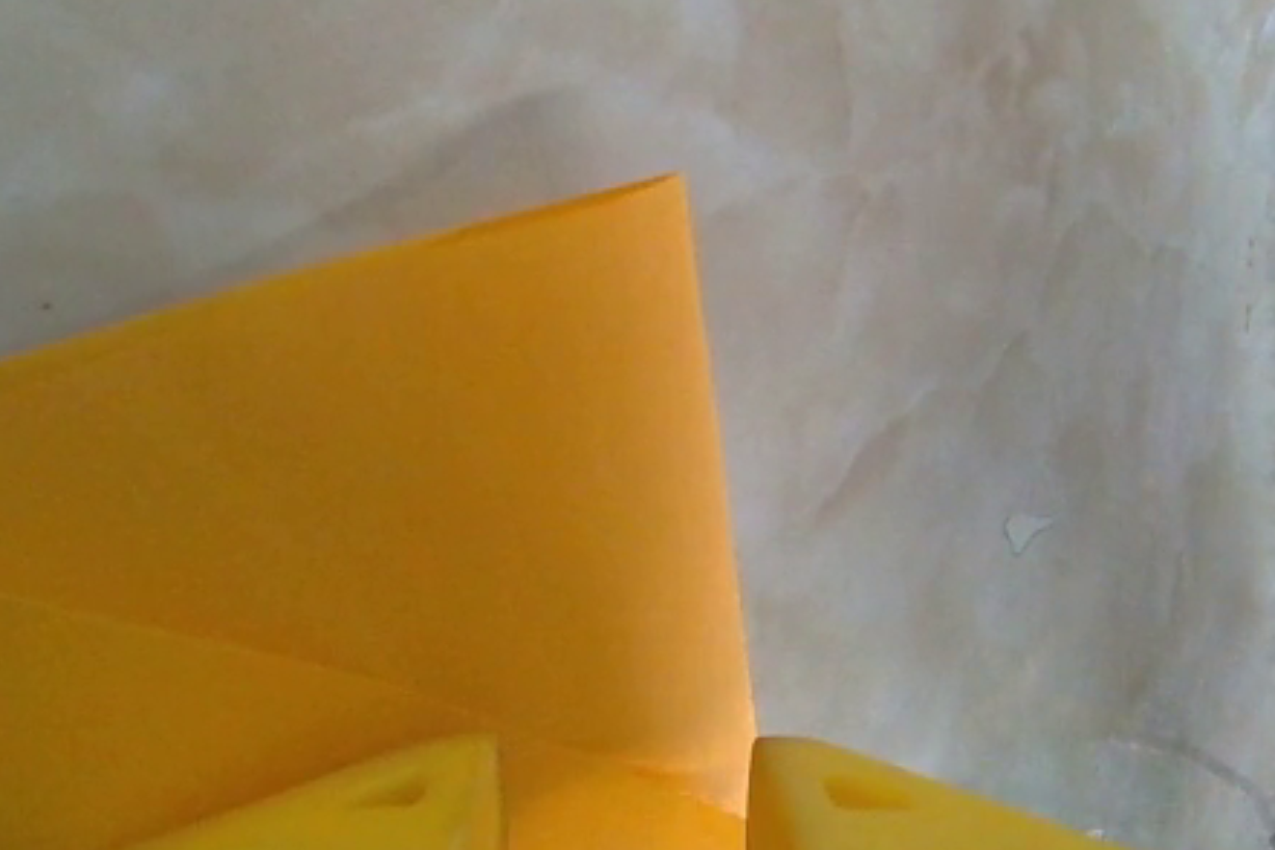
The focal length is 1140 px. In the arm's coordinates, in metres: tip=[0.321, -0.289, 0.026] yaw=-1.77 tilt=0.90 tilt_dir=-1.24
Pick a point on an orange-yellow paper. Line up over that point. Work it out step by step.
Orange-yellow paper: at (50, 605)
Where the gripper would land: (530, 756)
Error right in the image ≈ -0.041 m
Error up in the image ≈ 0.021 m
Image right, in the arm's axes = (cos(yaw), sin(yaw)) = (cos(-1.77), sin(-1.77)) = (-0.198, -0.980)
Image up, in the arm's axes = (-sin(yaw), cos(yaw)) = (0.980, -0.198)
Move = error right × image right + error up × image up = -0.041 × (-0.198, -0.980) + 0.021 × (0.980, -0.198) = (0.029, 0.036) m
Target = tip + move = (0.321, -0.289) + (0.029, 0.036) = (0.350, -0.253) m
Distance to move = √(0.029² + 0.036²) = 0.046 m
Already lined up (within 0.02 m)? 0.046 ≥ 0.02, so no
